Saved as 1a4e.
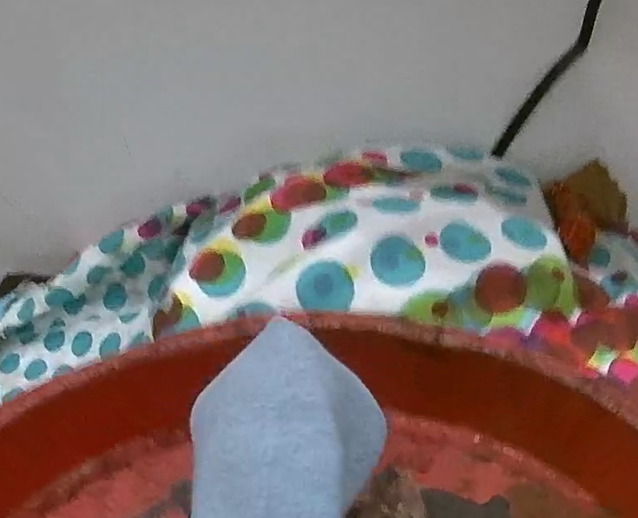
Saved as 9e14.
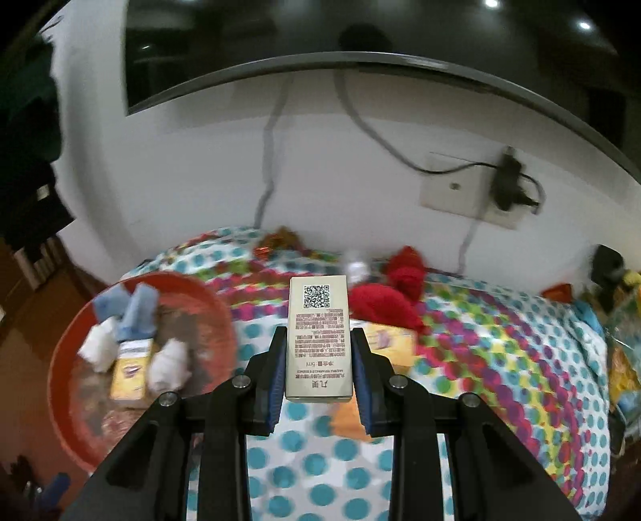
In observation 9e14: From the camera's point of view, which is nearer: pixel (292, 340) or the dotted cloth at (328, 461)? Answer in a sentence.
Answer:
That's pixel (292, 340).
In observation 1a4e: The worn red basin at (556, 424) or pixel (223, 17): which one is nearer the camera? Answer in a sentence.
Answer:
Pretty sure it's the worn red basin at (556, 424).
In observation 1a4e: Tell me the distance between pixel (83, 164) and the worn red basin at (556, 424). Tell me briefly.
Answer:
Best guess: 0.398 m.
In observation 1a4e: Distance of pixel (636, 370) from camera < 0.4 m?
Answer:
yes
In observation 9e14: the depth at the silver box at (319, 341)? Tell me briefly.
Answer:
Maybe 0.106 m.
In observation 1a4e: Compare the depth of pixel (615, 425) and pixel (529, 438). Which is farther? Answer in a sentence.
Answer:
That would be pixel (529, 438).
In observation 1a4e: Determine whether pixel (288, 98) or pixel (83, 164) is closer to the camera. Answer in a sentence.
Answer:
Pixel (288, 98) sits closer.
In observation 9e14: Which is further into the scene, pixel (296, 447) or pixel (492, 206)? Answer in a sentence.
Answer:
Pixel (492, 206) is further.
